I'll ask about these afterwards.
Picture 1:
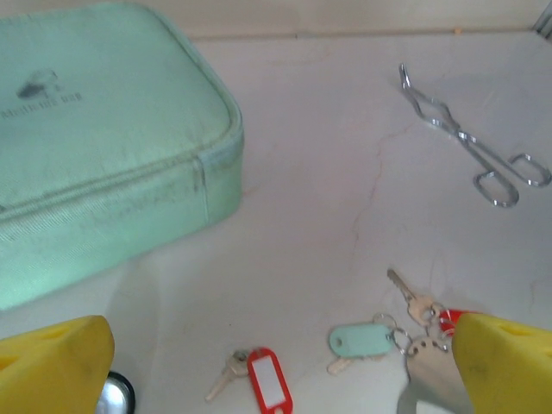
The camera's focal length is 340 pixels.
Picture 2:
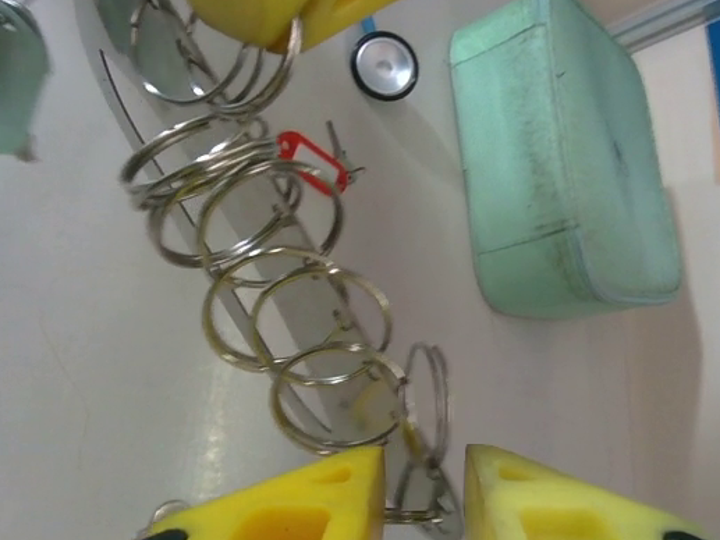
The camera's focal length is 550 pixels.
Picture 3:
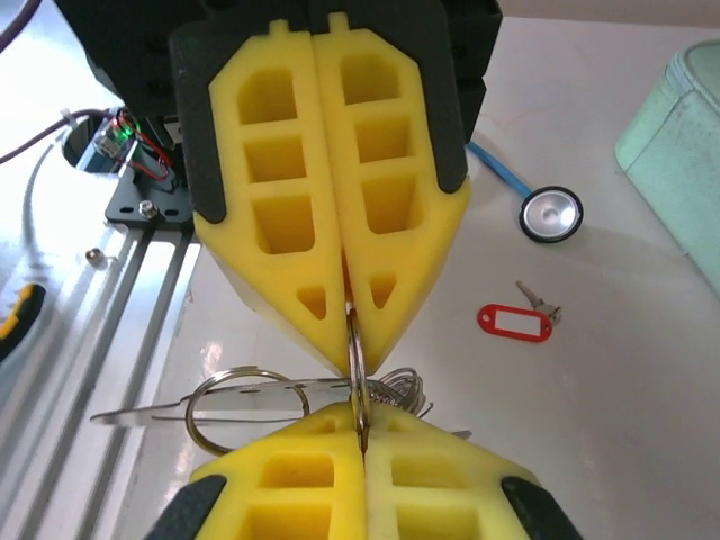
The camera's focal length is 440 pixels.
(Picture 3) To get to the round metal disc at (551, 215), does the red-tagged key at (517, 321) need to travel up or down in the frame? up
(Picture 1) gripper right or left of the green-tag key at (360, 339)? left
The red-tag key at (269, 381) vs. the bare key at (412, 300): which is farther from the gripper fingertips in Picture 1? bare key
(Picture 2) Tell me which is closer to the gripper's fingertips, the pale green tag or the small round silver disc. pale green tag
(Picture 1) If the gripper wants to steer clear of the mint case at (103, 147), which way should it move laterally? right
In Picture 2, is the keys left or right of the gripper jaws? left
